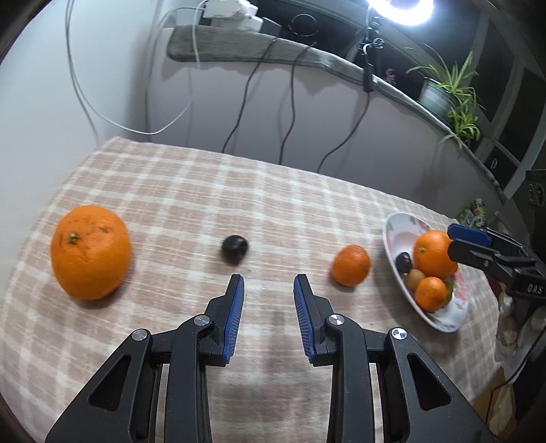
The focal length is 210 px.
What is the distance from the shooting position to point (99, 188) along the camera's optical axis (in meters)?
0.182

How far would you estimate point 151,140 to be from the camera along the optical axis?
1.391 feet

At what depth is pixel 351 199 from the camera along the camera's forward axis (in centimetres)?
29.8

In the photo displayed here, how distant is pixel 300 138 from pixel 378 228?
28.8 centimetres

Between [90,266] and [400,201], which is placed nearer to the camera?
[90,266]

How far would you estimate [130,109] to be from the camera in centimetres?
30.4

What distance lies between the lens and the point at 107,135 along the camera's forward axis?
0.254 meters

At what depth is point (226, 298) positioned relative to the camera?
0.096 meters

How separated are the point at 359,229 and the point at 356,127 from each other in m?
0.306

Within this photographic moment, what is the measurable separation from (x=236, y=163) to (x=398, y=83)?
119.2 cm

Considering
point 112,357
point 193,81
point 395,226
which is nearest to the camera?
point 112,357

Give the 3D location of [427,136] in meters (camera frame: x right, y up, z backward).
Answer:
(0.437, 0.250, -0.416)

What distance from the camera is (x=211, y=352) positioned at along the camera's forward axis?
67mm

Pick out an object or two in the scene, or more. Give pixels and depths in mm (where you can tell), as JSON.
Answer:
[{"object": "tangerine", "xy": [351, 265], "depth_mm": 170}, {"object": "floral plate", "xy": [396, 228], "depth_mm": 240}, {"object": "potted plant", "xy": [447, 92]}, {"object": "dark plum", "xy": [234, 249], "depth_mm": 168}, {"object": "grey ledge", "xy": [239, 46]}]

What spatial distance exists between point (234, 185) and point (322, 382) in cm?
22.2

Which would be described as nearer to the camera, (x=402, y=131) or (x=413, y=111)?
(x=413, y=111)

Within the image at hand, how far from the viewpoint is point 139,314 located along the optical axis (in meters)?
0.122

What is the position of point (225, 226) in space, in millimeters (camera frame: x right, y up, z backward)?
(-42, 0, -201)
